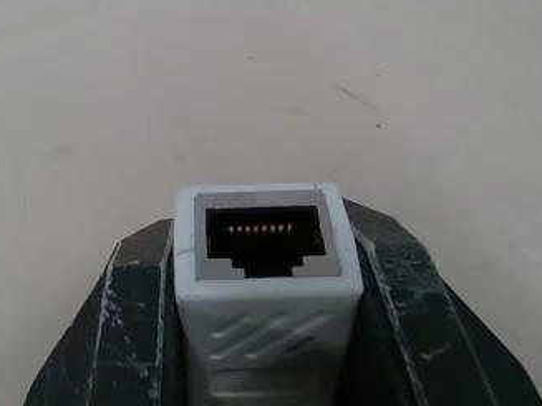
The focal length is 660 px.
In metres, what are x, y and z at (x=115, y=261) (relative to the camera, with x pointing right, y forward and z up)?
(-0.018, 0.075, -0.007)

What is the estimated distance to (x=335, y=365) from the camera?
0.260 feet

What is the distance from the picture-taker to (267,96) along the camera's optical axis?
14.1 centimetres

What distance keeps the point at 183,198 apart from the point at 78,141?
62 mm

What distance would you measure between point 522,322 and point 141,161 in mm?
74

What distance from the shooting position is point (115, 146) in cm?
13.3

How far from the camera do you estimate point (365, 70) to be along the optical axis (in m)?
0.144

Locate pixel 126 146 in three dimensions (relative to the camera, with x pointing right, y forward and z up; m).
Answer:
(-0.030, 0.133, 0.012)

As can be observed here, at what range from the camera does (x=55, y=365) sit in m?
0.063

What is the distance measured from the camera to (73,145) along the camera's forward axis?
0.439ft

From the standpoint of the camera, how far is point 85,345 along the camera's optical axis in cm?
6.4

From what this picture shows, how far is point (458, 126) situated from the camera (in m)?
0.131

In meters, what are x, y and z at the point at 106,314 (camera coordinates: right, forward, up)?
(-0.017, 0.067, -0.012)

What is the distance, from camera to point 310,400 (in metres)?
0.083

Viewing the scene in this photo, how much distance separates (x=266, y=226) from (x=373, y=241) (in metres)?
0.013
